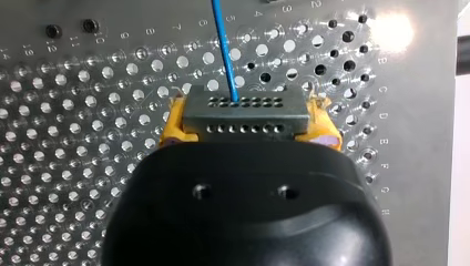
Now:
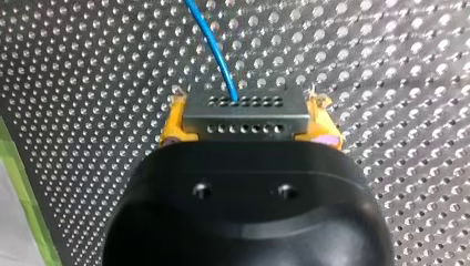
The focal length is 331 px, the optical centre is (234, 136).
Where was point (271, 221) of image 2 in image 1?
on the gripper
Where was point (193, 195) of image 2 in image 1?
on the gripper
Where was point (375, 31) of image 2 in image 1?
[90, 153]
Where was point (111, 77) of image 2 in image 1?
out of view
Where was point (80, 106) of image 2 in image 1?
out of view
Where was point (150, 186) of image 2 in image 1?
on the gripper
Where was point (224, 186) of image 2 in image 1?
on the gripper
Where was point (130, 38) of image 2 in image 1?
out of view
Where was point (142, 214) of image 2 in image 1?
on the gripper
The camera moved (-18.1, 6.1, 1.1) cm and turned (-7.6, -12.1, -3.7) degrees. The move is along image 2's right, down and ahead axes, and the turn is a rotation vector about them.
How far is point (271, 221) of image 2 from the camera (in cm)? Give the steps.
Match in image 1: it moves with the camera, so can't triangulate
Estimated depth ≈ 6.9 cm
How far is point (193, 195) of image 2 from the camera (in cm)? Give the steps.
Match in image 1: it moves with the camera, so can't triangulate
Estimated depth ≈ 7.6 cm
